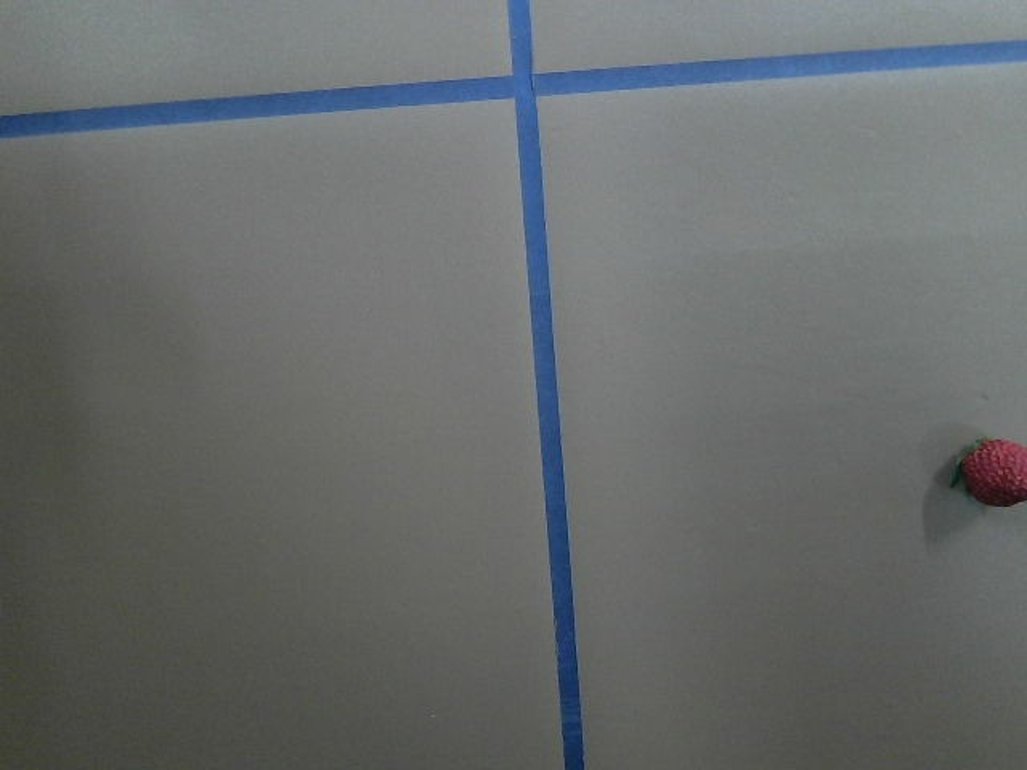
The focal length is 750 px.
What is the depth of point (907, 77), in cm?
33.7
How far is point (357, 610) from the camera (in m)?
0.355
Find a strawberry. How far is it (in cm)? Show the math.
Pixel: (992, 466)
Edges: (989, 438), (989, 504)
Size in pixels = 504 - 438 = 66 px
Real size: about 3.0 cm
Depth = focal length * real size / size in pixels = 750 * 3.0 / 66 = 34.1 cm
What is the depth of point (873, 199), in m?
0.342
